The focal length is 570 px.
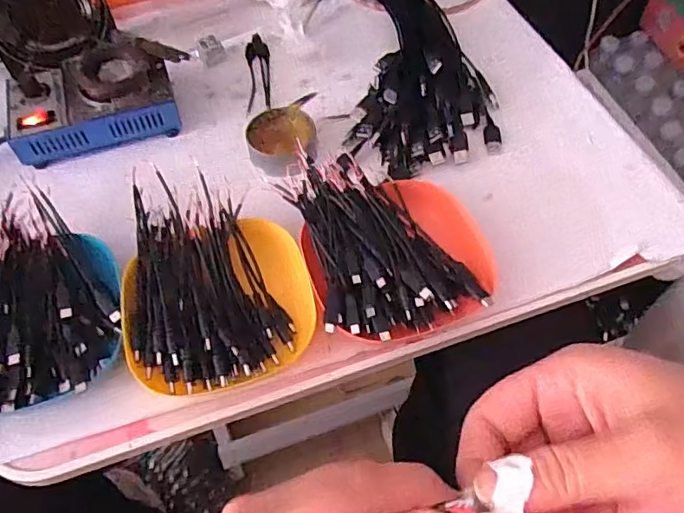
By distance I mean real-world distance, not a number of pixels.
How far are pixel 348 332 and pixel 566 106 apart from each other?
1.107 feet

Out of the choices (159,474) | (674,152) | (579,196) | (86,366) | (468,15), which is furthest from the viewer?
(674,152)

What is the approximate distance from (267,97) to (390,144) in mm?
149

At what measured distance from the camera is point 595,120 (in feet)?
1.805

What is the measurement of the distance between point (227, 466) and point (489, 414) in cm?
67.6

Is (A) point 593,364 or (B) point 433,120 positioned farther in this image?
(B) point 433,120

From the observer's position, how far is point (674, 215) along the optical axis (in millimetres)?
483

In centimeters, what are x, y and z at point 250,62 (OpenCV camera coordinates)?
(-9.9, -20.9, 61.7)

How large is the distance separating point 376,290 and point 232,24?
1.338 ft

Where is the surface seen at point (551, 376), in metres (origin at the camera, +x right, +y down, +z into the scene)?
(0.081, 0.046, 0.221)

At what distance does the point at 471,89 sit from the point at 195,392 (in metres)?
0.383

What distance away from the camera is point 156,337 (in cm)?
40.7

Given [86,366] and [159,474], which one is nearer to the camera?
[86,366]

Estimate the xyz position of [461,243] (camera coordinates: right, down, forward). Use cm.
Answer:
(9.5, -1.1, 45.5)

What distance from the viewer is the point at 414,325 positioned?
16.42 inches

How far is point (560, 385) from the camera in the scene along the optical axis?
8.60 inches

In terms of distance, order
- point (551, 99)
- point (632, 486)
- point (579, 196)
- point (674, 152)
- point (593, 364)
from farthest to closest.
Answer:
point (674, 152)
point (551, 99)
point (579, 196)
point (593, 364)
point (632, 486)

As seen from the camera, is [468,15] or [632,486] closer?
[632,486]

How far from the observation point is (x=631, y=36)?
1.065 m

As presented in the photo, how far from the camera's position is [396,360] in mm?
430

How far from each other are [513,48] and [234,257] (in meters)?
0.389

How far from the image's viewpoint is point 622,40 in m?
1.069

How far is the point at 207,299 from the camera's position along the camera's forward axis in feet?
1.405
